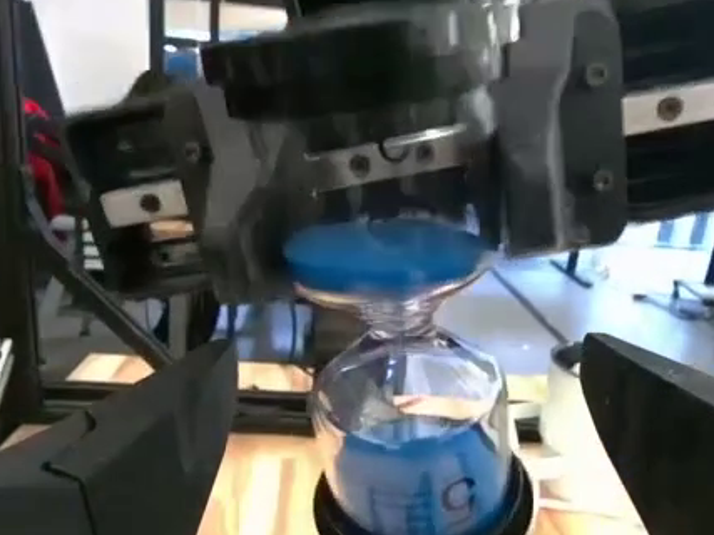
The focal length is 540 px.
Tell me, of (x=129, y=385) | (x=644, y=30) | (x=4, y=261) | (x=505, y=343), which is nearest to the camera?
(x=644, y=30)

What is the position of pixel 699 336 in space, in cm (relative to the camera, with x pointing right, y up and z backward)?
(215.1, -43.4, -331.1)

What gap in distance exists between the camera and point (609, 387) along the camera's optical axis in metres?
0.097

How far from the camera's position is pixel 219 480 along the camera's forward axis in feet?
1.844

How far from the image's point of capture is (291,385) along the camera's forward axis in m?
0.741

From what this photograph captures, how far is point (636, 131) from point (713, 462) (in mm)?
82

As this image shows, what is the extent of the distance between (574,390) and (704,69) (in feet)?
1.513

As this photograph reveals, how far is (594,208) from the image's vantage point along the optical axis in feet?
0.391

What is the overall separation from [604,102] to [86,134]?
0.137 m

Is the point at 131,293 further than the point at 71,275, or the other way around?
the point at 71,275

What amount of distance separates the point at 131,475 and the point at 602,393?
80 millimetres

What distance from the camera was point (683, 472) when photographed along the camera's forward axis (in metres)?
0.078

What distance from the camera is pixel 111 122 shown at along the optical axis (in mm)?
154

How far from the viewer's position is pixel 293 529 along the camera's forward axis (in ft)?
1.652

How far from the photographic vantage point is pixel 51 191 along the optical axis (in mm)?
1729

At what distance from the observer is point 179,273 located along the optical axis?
6.60 inches

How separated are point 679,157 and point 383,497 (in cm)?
10.9

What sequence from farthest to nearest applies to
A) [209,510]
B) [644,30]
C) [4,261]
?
[4,261], [209,510], [644,30]

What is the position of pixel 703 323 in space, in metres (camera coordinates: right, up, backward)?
(2.323, -0.375, -3.542)

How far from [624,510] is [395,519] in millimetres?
573

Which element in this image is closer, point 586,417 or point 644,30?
point 644,30

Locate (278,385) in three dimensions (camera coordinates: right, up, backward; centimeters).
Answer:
(-10.6, -16.0, -73.7)

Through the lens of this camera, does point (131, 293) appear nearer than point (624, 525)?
Yes
